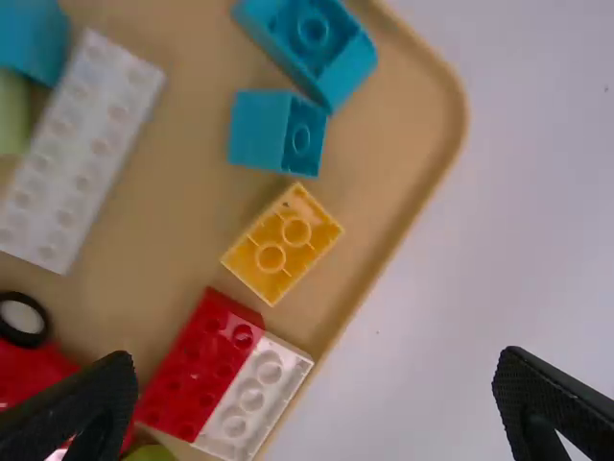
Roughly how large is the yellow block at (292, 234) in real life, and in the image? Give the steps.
Actual size: about 4.8 cm
Edge pixels: (245, 282), (321, 206)
Size in the image = sqrt((321 - 245)^2 + (282 - 206)^2) = 107 px
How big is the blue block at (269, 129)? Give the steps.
Actual size: about 4.1 cm
Edge pixels: (232, 123), (323, 138)
Size in the image = sqrt((323 - 232)^2 + (138 - 123)^2) = 92 px
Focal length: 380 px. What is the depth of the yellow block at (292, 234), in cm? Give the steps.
Distance from the camera = focal length * actual size / size in the image = 380 * 4.8 / 107 = 17.0 cm
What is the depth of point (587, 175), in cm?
22.6
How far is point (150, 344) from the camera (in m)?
0.184
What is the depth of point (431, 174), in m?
0.200
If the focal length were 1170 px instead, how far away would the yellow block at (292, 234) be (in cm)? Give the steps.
Distance from the camera = focal length * actual size / size in the image = 1170 * 4.8 / 107 = 52.5 cm
